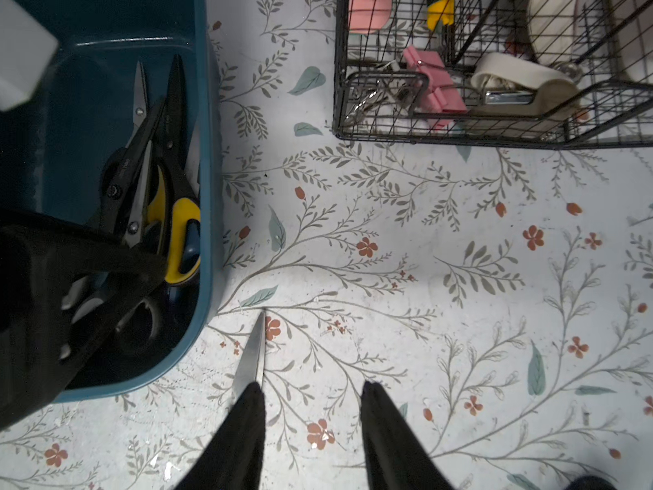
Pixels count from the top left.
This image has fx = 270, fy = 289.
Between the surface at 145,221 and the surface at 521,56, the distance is 31.8cm.
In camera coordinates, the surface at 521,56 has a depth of 23.2cm.
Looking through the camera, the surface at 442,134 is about 22.2cm away.
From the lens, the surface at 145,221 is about 18.2cm away.
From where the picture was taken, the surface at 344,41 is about 14.8cm away.
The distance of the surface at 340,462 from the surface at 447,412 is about 8.4cm.
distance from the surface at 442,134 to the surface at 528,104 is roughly 5.6cm
